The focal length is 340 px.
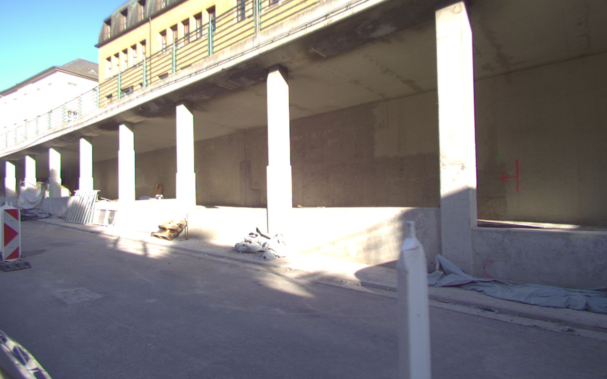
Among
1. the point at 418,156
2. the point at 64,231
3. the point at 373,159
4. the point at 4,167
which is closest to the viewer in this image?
the point at 418,156

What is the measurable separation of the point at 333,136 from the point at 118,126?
874 cm

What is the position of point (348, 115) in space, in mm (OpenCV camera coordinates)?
(1645, -2622, 12435)

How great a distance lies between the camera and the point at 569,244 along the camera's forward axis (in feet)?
15.6

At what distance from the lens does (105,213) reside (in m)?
14.0

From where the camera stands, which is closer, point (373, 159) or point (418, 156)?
point (418, 156)

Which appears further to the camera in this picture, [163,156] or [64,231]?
[163,156]

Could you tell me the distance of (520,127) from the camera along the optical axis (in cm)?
922

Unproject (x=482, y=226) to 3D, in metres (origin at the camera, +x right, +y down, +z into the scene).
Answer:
(2.90, 0.58, 5.63)

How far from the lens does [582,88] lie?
332 inches

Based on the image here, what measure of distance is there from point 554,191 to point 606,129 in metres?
1.71

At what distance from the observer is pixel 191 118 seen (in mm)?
10957

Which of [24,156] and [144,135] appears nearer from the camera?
[144,135]

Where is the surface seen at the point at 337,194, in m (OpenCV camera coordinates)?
(1.26, 0.17, 12.73)

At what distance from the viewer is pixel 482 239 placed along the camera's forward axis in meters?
5.44

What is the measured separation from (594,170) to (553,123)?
140 centimetres

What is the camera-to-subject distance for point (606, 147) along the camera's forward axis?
8191 millimetres

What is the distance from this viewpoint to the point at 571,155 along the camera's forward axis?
28.0 feet

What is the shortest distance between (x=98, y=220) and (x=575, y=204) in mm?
16549

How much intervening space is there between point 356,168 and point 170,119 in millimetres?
7710

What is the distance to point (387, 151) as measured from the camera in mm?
11541

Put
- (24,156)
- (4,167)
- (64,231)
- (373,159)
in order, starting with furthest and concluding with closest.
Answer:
1. (4,167)
2. (24,156)
3. (64,231)
4. (373,159)

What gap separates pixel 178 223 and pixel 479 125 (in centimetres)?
940
